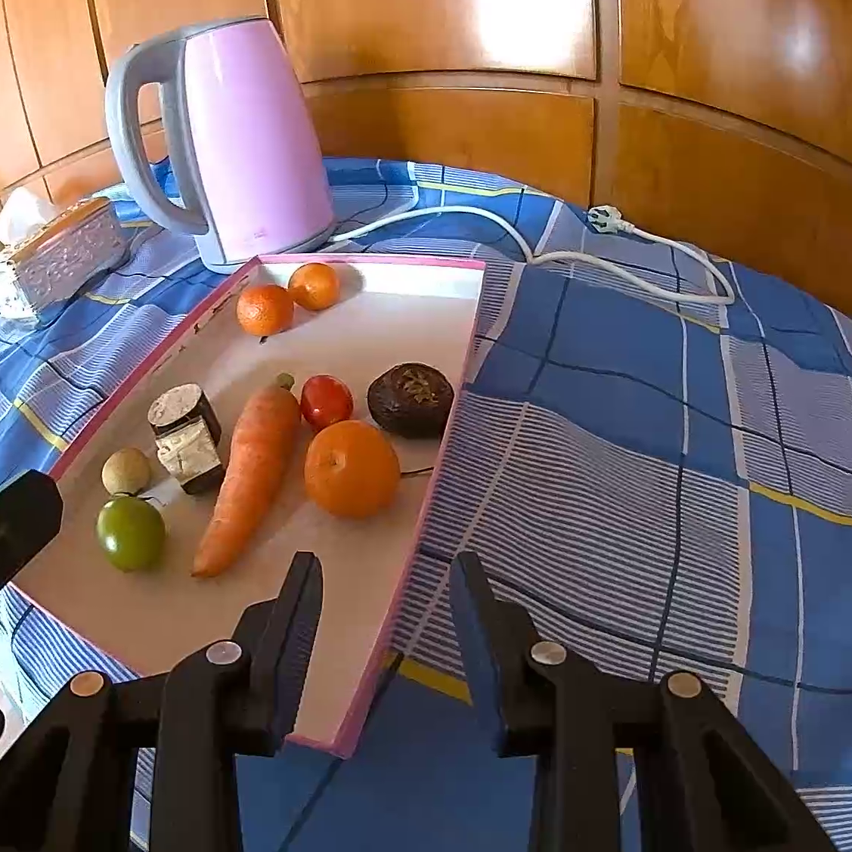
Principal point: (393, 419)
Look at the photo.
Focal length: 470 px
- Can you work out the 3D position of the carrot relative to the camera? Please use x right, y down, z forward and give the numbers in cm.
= (-5.4, -0.5, 20.7)
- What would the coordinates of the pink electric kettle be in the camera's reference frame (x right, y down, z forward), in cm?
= (-11.6, -23.6, 32.2)
